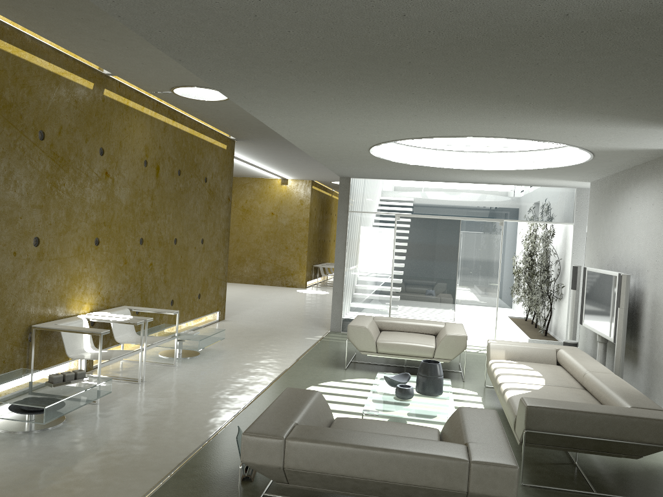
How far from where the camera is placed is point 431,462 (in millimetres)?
2977

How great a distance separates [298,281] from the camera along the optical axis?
57.3ft

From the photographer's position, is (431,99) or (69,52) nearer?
(431,99)

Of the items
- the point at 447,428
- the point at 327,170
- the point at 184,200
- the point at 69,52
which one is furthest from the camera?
the point at 327,170

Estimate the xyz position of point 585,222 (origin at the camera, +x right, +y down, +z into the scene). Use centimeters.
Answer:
(412, -43, 931)

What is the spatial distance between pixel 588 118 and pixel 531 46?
1.80 metres

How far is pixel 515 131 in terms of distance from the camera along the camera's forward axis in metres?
5.08

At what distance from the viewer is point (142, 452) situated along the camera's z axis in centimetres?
424

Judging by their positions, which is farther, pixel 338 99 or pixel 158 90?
pixel 158 90

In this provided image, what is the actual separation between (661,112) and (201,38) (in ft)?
10.5

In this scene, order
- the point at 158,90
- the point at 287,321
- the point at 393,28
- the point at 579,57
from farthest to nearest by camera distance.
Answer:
1. the point at 287,321
2. the point at 158,90
3. the point at 579,57
4. the point at 393,28

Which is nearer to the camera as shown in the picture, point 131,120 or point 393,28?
point 393,28

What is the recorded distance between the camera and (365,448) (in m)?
3.04

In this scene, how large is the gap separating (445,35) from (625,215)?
5078 millimetres

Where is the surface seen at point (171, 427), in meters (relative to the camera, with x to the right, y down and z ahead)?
(-1.34, 1.49, 4.79)

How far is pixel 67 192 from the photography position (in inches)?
229

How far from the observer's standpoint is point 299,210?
1742 centimetres

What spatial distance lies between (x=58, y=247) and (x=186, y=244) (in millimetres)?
3061

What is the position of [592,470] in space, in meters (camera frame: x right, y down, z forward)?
(2.02, 1.71, 4.43)

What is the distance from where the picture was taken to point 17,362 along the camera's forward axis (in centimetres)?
526

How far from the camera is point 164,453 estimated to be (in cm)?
423

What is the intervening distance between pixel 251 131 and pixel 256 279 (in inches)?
345

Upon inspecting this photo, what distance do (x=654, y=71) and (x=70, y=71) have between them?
515 cm
